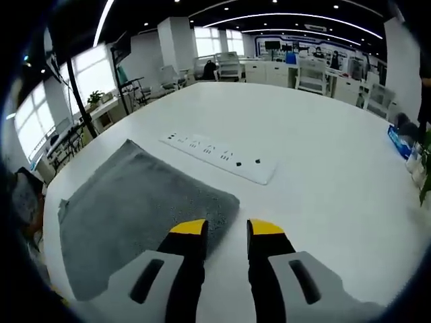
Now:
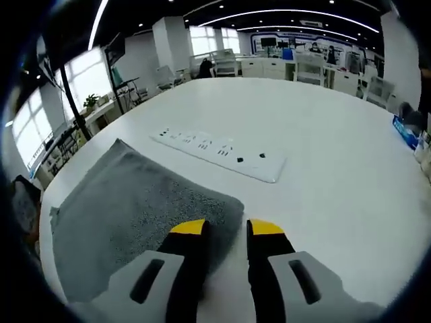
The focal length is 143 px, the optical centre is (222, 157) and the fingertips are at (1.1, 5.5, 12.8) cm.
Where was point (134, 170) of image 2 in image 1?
[145, 169]
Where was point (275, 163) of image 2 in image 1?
[268, 167]
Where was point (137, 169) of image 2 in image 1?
[148, 169]
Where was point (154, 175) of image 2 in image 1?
[165, 175]
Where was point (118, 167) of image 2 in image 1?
[129, 166]
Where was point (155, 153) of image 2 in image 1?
[165, 155]
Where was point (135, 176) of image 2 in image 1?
[147, 175]
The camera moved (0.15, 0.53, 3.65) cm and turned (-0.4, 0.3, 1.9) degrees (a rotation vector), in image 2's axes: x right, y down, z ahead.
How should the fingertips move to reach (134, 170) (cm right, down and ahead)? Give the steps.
Match in image 1: (145, 169)
Lens distortion: too large to triangulate
Depth by eye: about 21.1 cm
Right of the camera: about -15.2 cm
Down from the camera: about 2.2 cm
From the fingertips = (right, down, depth) - fingertips = (-15.2, 2.2, 21.1) - (1.1, 5.5, 12.8) = (-16.3, -3.3, 8.3) cm
Would the fingertips close on that exact spot? no
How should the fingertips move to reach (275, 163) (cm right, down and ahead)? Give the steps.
Match in image 1: (268, 167)
Lens distortion: small
Without the rotation = (268, 167) rotated by (0.4, -0.3, -1.9) degrees = (267, 164)
Parallax in x = 267 - 275 = -8 px, too small to triangulate
Depth by eye: about 18.9 cm
Right of the camera: about 7.4 cm
Down from the camera: about 0.8 cm
From the fingertips = (right, down, depth) - fingertips = (7.4, 0.8, 18.9) - (1.1, 5.5, 12.8) = (6.3, -4.7, 6.1) cm
Would the fingertips close on that exact spot? no
